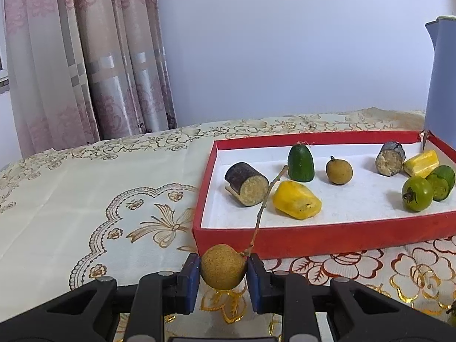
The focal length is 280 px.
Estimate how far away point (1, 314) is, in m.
0.170
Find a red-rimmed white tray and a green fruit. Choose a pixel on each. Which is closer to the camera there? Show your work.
Red-rimmed white tray: at (364, 213), depth: about 24.2 cm
Green fruit: at (300, 162), depth: about 29.1 cm
Compare the depths: 24.2 < 29.1
Closer to the camera: red-rimmed white tray
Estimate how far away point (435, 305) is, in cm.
14.2
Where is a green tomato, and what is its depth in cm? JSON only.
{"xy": [417, 190], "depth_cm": 21.8}
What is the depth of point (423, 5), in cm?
60.6
